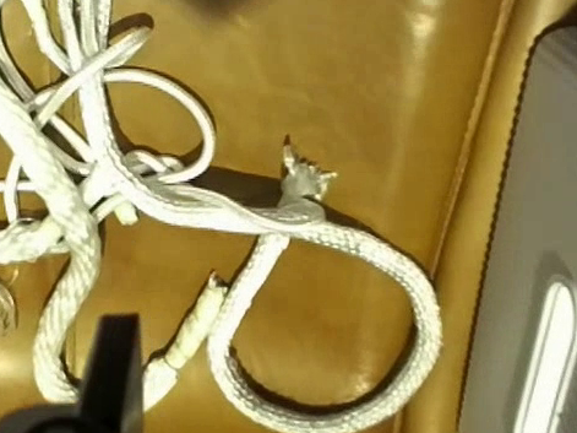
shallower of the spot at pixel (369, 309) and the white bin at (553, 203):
the white bin at (553, 203)
